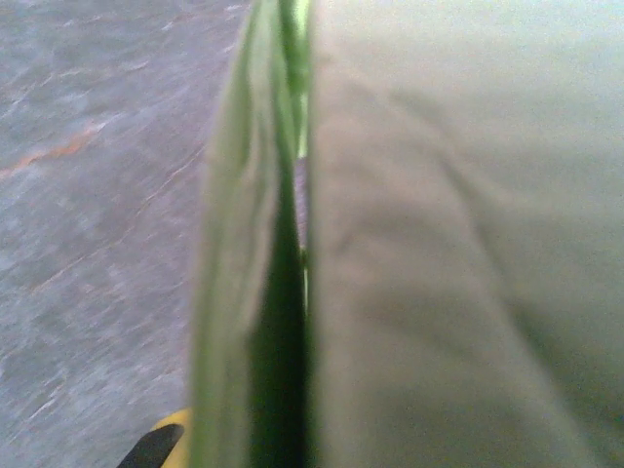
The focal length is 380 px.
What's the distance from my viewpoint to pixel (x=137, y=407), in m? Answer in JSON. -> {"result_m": 0.138}
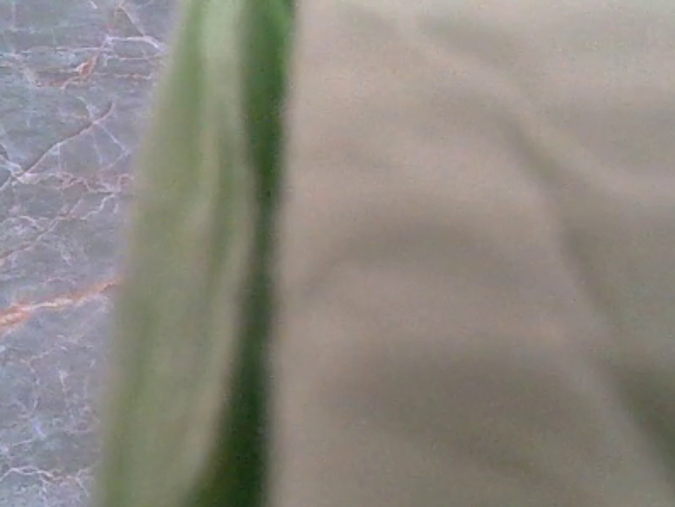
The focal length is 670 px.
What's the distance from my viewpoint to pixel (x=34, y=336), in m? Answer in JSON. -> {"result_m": 0.209}
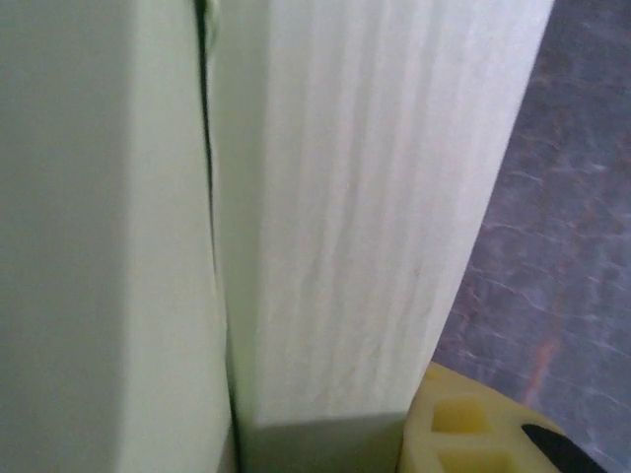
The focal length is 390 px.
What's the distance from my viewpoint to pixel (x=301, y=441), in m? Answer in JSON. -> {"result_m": 0.063}
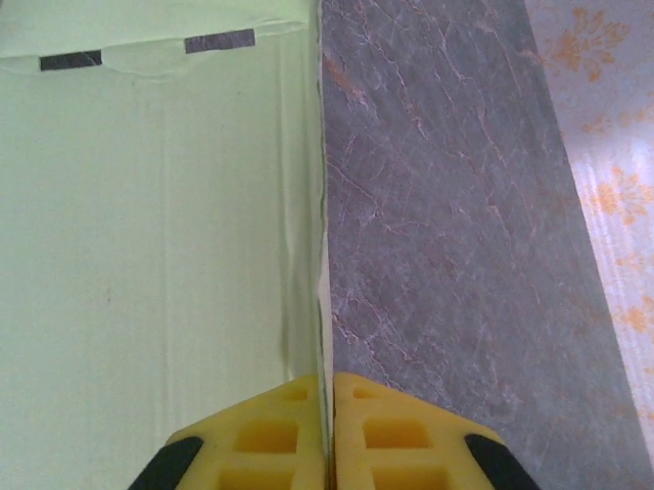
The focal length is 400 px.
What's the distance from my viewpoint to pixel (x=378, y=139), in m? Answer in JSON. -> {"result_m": 0.219}
